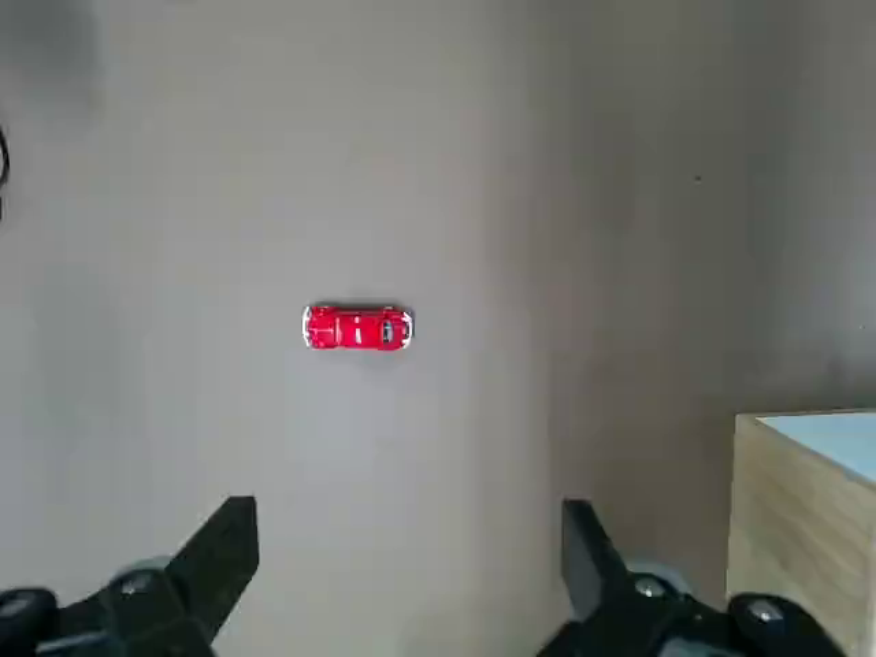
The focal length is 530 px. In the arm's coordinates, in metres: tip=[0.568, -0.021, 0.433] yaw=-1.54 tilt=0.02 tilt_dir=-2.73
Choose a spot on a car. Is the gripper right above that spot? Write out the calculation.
Car: pixel (357, 329)
Where the gripper would land: (436, 323)
Offset right in the image ≈ -0.081 m
Offset up in the image ≈ -0.002 m
Image right, in the arm's axes = (cos(yaw), sin(yaw)) = (cos(-1.54), sin(-1.54)) = (0.031, -1.000)
Image up, in the arm's axes = (-sin(yaw), cos(yaw)) = (1.000, 0.031)
Move = offset right × image right + offset up × image up = -0.081 × (0.031, -1.000) + (-0.002) × (1.000, 0.031) = (-0.005, 0.081) m
Target = tip + move = (0.568, -0.021) + (-0.005, 0.081) = (0.563, 0.060) m
Length of the move = √((-0.005)² + 0.081²) = 0.081 m
Lined up (within 0.02 m)? 0.081 ≥ 0.02, so no
